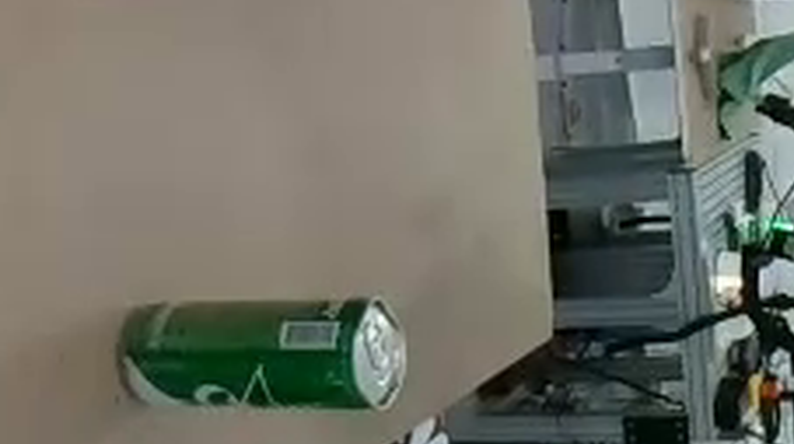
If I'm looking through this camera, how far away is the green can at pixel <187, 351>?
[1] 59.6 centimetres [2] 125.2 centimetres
1
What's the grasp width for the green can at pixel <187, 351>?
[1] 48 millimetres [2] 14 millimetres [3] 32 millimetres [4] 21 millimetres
1
